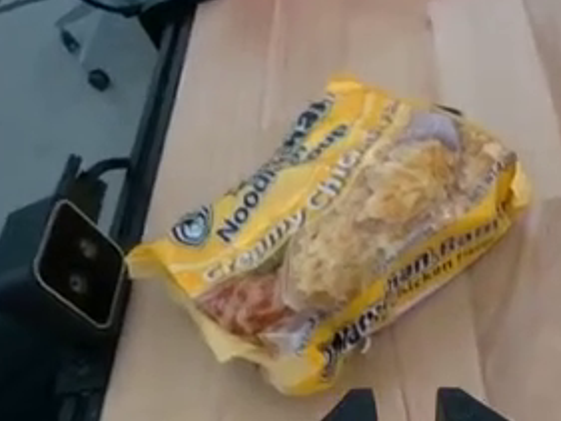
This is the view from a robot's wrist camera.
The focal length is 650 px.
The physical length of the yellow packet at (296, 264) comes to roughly 12.1 centimetres.
